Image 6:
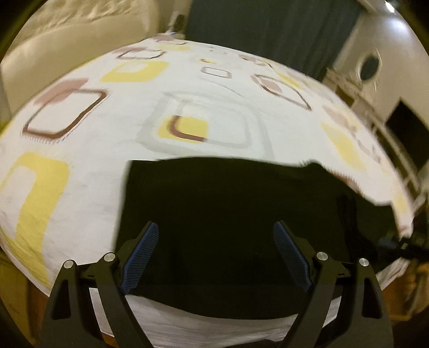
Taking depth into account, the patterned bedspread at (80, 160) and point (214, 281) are 24.6 cm apart.
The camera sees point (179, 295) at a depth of 10.9 cm.
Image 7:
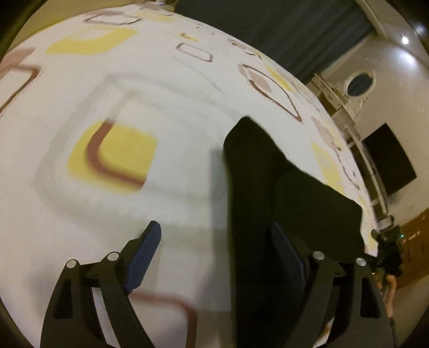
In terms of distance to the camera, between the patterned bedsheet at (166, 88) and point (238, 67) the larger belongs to point (238, 67).
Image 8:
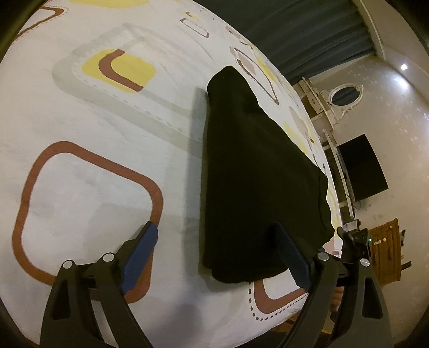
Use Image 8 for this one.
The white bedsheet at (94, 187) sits 8.8 cm from the camera.
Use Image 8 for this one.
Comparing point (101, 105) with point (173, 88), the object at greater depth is point (173, 88).
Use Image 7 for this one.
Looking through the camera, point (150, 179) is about 14.2 cm away.
